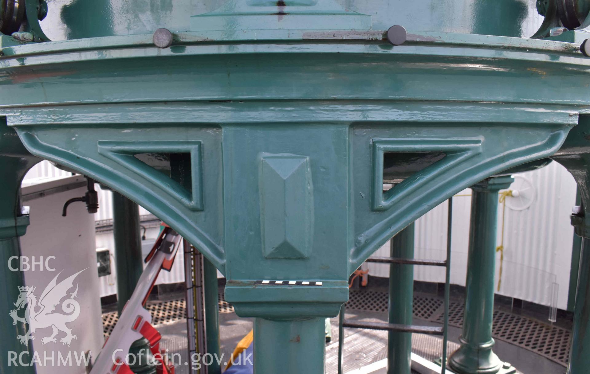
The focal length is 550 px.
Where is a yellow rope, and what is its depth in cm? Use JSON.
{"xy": [501, 241], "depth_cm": 228.1}
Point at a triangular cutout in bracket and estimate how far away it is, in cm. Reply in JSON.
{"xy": [418, 177], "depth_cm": 88.0}
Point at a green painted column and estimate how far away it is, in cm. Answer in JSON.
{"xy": [128, 267], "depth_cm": 180.8}
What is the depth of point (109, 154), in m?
0.883
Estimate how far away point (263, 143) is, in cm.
85.1
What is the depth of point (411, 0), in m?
0.890
